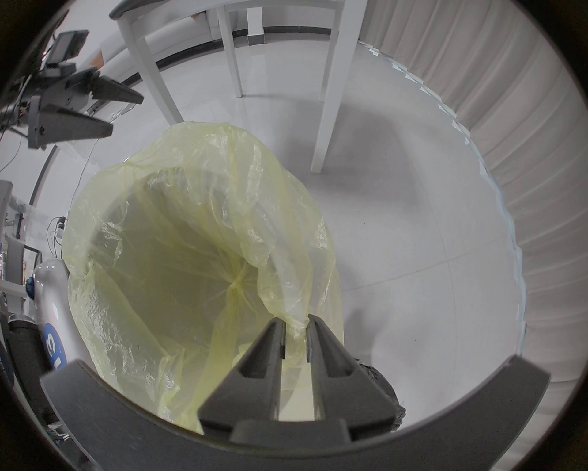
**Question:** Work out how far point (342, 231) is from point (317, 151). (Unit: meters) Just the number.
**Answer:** 0.184

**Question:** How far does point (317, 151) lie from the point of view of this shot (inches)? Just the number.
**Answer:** 12.5

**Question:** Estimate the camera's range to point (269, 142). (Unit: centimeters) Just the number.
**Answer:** 41.8

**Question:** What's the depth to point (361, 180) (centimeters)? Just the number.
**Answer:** 38.8

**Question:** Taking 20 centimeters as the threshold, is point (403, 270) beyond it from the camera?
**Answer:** yes

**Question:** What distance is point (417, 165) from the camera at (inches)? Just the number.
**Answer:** 16.5

